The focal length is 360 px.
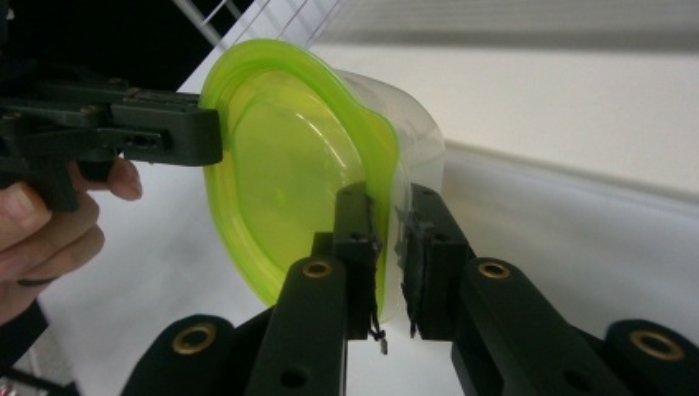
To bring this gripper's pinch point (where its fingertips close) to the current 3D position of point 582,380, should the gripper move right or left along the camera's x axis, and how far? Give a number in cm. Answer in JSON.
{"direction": "right", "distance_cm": 2.1}

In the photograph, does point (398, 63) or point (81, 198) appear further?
point (398, 63)

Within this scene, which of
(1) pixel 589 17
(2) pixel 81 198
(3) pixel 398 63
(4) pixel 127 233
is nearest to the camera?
(2) pixel 81 198

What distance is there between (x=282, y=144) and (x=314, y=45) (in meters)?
0.249

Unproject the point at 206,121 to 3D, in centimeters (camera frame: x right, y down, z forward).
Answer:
(-5.3, -2.8, 13.3)

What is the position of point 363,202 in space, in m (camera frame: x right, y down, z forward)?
(0.004, 0.001, 0.095)

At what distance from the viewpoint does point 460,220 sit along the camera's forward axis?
0.204 metres

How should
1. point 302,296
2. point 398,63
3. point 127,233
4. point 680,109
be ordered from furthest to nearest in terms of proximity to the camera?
1. point 127,233
2. point 398,63
3. point 680,109
4. point 302,296

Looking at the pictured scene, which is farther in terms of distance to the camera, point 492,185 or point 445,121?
point 445,121

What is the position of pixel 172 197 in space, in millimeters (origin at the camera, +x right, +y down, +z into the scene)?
(-172, 0, 347)

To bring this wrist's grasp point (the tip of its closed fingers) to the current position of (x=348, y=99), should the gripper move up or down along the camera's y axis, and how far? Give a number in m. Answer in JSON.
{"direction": "up", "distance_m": 0.033}

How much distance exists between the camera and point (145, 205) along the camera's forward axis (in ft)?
1.182

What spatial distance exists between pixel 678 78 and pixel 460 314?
18.9 centimetres

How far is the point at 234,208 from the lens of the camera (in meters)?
0.161

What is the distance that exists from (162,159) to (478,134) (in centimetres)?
16.8

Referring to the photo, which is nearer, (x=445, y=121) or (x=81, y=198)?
(x=81, y=198)

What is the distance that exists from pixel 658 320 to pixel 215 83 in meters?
0.198

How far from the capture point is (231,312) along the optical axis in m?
0.242

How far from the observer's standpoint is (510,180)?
0.664ft

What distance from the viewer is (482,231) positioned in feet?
0.639

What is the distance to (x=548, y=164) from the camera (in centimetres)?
18.5

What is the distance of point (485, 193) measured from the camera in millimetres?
205

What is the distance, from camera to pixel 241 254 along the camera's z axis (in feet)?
0.535

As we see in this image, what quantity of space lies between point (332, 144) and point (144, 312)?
25.1 cm

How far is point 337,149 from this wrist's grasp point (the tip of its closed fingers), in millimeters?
26

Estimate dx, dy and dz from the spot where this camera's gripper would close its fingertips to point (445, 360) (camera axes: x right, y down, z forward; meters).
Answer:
(0.038, 0.071, 0.058)

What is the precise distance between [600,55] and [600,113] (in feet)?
0.137
